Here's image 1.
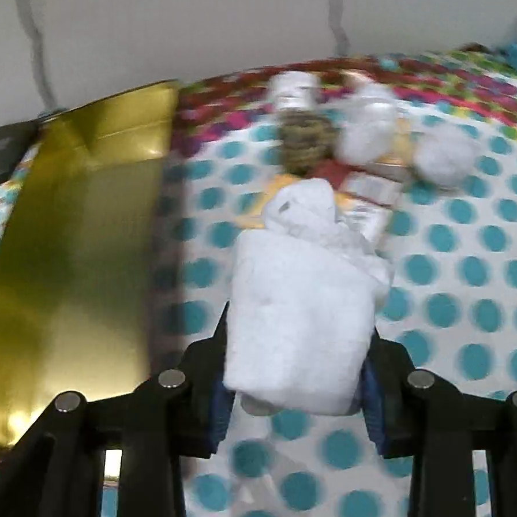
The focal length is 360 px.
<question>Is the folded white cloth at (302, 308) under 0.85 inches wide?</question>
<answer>No</answer>
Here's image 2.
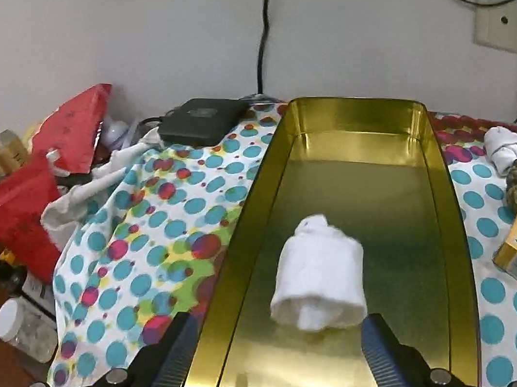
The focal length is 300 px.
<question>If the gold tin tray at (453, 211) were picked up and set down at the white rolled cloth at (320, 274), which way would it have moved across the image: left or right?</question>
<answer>Left</answer>
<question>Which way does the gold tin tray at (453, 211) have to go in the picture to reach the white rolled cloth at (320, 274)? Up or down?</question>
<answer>Down</answer>
